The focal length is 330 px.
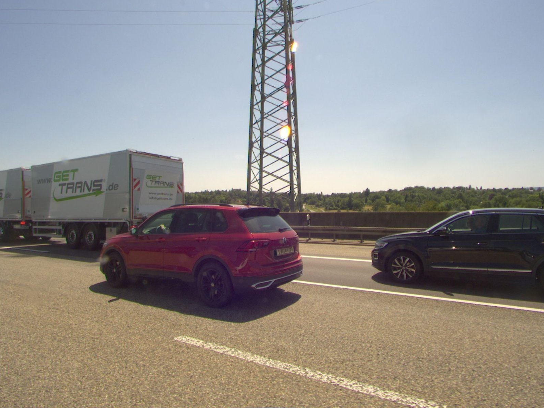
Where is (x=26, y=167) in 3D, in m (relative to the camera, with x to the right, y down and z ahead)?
(-12.24, -1.74, 16.64)

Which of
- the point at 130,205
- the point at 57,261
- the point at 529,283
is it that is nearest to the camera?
the point at 529,283

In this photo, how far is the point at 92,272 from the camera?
8.48 metres

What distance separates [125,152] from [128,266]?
22.6 feet

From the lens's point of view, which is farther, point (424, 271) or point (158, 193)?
point (158, 193)

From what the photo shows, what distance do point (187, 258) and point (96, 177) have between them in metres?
9.36

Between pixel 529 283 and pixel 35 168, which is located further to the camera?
pixel 35 168

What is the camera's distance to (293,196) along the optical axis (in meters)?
44.1

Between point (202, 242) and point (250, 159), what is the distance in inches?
1605

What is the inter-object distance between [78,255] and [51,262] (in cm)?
180

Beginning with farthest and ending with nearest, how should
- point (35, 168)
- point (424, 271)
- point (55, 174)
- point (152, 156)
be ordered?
1. point (35, 168)
2. point (55, 174)
3. point (152, 156)
4. point (424, 271)

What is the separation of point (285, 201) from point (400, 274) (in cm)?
3638

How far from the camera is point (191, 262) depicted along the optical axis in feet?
18.0

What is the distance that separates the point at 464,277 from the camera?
6463 millimetres

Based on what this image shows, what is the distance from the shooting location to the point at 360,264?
9916 mm

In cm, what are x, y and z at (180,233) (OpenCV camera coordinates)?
(-162, 51, 589)

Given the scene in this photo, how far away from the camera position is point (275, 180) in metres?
50.8

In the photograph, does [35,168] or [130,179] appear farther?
[35,168]

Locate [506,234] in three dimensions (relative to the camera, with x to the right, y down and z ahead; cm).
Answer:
(515, 65, 735)

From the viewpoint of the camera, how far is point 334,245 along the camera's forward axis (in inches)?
594

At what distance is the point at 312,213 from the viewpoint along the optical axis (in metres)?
17.8

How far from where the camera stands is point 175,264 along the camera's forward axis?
572 cm

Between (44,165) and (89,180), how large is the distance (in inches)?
149
